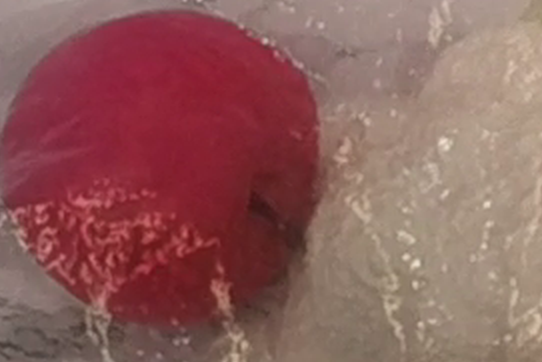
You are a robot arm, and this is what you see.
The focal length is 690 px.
Counting sideways only, which of the white cauliflower or the red-pink fruit at [159, 141] sits farther from the right side of the frame?

The red-pink fruit

Someone named the side of the white cauliflower that the red-pink fruit at [159, 141] is on and got it right. Which side did they name, right or left?

Left

